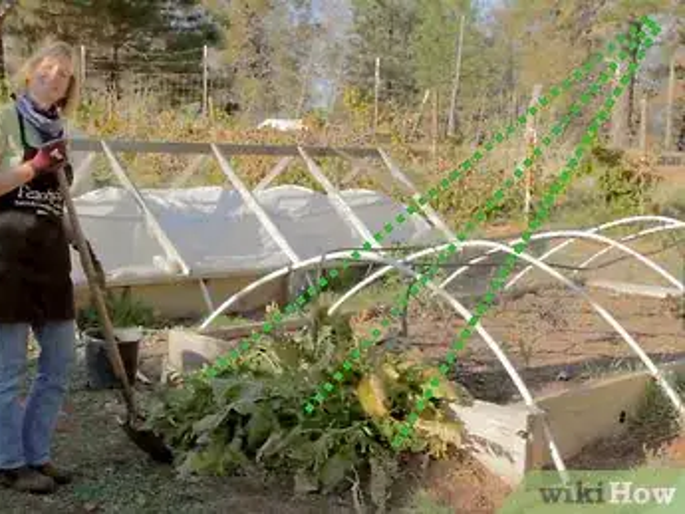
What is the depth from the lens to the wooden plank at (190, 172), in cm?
786.1
